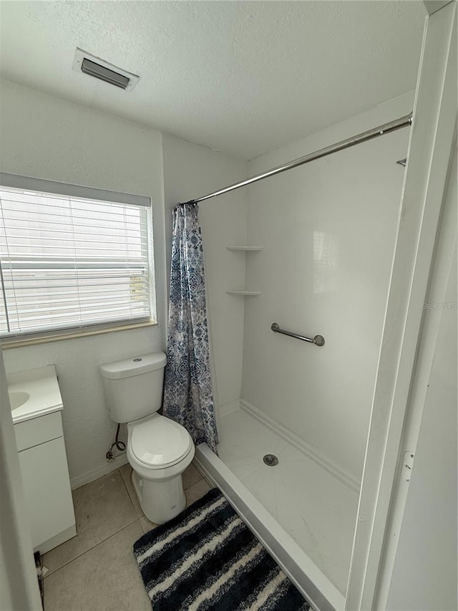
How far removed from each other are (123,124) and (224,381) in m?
2.02

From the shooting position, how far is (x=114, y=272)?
5.44 feet

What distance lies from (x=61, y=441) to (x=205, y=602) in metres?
0.97

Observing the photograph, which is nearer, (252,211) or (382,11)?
(382,11)

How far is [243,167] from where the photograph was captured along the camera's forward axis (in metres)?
2.08

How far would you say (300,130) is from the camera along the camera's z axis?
5.29ft

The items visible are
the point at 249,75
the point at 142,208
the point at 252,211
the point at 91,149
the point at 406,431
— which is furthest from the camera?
the point at 252,211

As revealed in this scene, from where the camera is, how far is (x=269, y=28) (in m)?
0.91

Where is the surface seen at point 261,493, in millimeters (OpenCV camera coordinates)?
(204, 1181, 1591)

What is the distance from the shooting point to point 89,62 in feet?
3.52

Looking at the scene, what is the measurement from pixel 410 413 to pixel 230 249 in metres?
1.76

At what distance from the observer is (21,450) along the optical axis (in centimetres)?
112

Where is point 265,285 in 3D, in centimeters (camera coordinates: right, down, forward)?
(30, -16, 207)

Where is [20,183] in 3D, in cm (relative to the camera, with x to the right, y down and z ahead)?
(-105, -62, 128)

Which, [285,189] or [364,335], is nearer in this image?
[364,335]

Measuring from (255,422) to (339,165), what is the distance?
205 cm

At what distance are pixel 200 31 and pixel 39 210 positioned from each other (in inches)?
44.5

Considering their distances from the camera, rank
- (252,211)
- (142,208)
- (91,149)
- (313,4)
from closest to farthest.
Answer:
(313,4) → (91,149) → (142,208) → (252,211)

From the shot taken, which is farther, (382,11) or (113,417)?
(113,417)

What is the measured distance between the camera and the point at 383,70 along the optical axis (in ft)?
3.65

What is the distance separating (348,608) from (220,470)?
1065 millimetres

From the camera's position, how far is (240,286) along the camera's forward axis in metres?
2.24

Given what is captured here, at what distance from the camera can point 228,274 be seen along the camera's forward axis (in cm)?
213
